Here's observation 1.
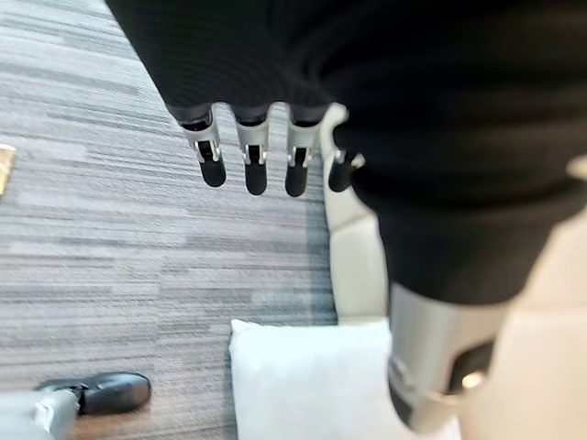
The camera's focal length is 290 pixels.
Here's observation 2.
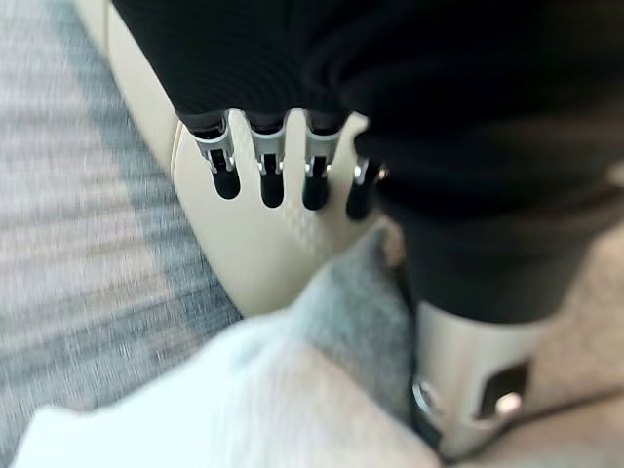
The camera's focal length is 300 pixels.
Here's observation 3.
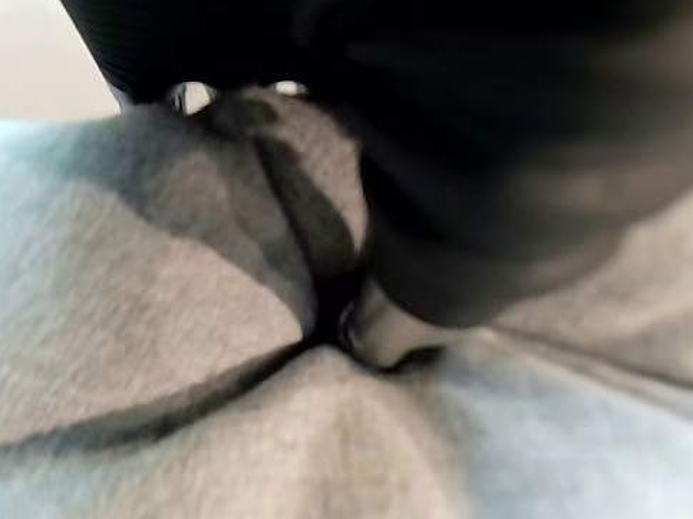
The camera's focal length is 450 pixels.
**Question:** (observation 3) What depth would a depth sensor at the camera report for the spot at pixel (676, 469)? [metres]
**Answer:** 0.086 m

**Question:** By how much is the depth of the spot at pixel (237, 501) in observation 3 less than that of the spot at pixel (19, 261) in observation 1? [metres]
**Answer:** 0.457 m

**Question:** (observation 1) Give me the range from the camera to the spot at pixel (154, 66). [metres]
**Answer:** 0.079 m

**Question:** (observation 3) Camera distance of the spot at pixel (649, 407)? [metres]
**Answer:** 0.090 m

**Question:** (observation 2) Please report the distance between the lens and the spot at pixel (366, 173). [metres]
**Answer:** 0.127 m

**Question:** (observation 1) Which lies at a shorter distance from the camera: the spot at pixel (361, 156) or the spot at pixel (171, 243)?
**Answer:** the spot at pixel (361, 156)

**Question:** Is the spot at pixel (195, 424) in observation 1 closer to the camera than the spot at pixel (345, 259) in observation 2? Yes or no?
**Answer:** no

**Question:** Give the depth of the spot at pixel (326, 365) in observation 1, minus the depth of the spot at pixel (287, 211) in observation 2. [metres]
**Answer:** 0.199 m

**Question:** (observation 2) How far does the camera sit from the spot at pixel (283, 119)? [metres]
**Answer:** 0.127 m

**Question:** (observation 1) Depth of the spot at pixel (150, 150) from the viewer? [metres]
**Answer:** 0.651 m

